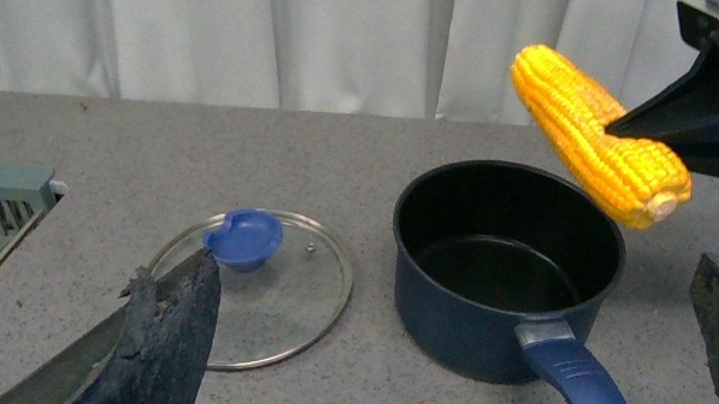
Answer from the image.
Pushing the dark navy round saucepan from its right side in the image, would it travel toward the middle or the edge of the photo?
the middle
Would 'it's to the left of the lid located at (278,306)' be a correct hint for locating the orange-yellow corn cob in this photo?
no
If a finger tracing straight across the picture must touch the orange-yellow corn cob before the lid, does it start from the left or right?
right
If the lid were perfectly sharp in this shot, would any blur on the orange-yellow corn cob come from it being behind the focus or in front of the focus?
in front of the focus
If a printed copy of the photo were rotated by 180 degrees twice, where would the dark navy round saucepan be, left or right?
right
